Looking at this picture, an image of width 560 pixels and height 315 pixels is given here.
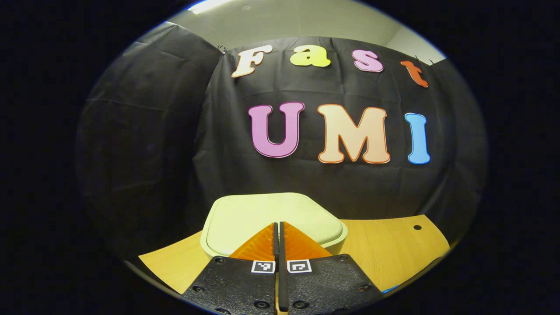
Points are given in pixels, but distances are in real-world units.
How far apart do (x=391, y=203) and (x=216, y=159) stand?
100.1cm

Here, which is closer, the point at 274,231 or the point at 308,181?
the point at 274,231

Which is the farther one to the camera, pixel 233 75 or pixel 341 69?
pixel 233 75

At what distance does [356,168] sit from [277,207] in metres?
0.493

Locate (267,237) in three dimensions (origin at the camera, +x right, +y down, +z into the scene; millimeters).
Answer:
(-11, 81, 110)

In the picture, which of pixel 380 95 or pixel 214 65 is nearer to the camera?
pixel 380 95

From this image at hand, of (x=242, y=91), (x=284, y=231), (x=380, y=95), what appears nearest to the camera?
(x=284, y=231)

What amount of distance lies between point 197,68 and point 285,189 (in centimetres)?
97.9

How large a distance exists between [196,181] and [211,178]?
0.332 feet

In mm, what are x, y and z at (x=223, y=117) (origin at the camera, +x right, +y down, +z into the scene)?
(-329, -286, 743)

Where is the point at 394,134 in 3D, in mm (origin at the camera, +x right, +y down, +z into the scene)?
(527, -132, 470)

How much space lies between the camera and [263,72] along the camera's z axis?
25.54 inches

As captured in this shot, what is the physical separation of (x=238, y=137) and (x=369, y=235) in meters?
0.844

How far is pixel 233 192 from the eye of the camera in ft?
2.572

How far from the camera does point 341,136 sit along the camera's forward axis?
1.846 feet

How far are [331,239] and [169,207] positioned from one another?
2.477 ft

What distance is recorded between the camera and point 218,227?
0.456 feet

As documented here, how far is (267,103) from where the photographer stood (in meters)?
0.659

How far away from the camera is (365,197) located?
55.3 cm

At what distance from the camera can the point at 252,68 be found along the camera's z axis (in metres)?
0.666

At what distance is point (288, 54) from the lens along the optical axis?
1.996 feet

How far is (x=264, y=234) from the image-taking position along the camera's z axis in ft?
0.382

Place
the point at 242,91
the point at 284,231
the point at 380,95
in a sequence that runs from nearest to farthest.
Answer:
the point at 284,231 < the point at 380,95 < the point at 242,91
